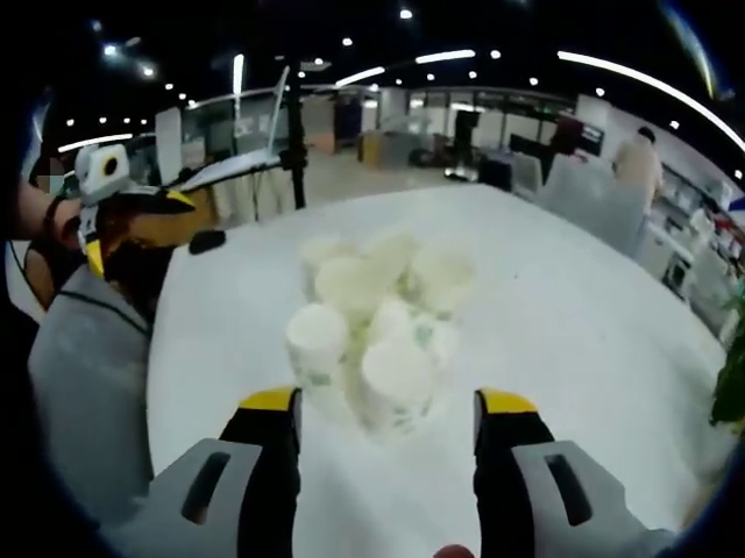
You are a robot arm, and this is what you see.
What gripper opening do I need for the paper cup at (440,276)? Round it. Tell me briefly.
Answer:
Best guess: 0.07 metres.
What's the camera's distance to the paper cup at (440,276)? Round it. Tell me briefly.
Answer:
Depth: 0.25 metres.
